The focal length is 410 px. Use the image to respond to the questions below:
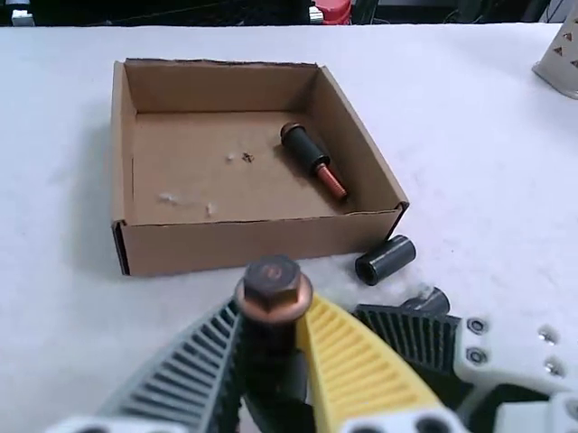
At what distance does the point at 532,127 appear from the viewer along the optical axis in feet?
1.206

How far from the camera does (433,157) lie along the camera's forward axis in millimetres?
316

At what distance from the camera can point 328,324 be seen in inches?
4.00

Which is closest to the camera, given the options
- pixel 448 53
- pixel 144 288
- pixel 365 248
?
pixel 144 288

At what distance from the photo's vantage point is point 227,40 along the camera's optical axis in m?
0.381

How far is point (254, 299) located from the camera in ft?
0.339

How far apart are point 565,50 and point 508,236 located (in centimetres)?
26.7

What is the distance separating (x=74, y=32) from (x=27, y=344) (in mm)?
278

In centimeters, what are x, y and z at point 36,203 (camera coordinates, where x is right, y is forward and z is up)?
(-14.2, 23.0, 0.7)

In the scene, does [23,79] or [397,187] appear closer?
[397,187]

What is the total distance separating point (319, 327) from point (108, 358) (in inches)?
4.99

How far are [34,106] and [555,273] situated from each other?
1.190ft

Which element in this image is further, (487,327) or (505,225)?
(505,225)

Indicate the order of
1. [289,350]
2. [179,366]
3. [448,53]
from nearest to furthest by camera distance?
1. [179,366]
2. [289,350]
3. [448,53]

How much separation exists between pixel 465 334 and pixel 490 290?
0.472 ft

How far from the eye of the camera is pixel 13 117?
0.270 meters

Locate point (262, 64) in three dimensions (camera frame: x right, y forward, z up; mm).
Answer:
(-19, 296, 110)

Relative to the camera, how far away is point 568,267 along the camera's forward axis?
26.7 centimetres

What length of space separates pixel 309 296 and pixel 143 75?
228 millimetres

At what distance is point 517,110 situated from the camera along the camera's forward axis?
0.383 meters

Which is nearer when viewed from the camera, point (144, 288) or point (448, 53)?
point (144, 288)

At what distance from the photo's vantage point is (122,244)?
0.193 metres

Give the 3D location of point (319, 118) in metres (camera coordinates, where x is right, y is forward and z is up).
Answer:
(0.023, 0.316, 0.076)
